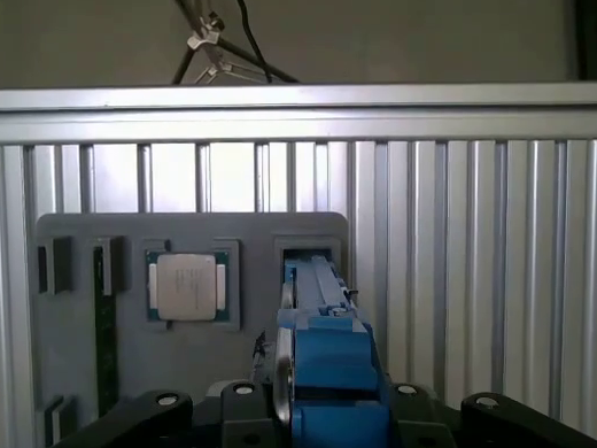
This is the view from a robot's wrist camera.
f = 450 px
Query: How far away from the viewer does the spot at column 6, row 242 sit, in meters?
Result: Looks like 0.298 m.
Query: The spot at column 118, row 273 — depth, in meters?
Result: That's 0.283 m.
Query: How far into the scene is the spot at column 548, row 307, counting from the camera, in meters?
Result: It's 0.311 m away.
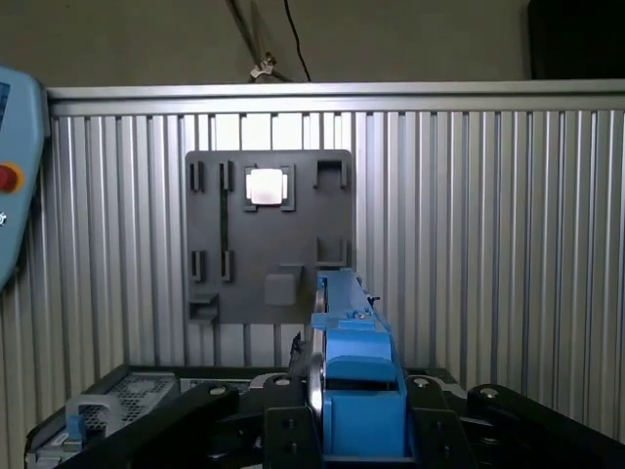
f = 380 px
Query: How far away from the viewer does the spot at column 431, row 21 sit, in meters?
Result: Looks like 1.252 m.
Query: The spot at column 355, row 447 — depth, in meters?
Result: That's 0.092 m.
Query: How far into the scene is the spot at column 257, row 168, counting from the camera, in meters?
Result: It's 0.469 m away.
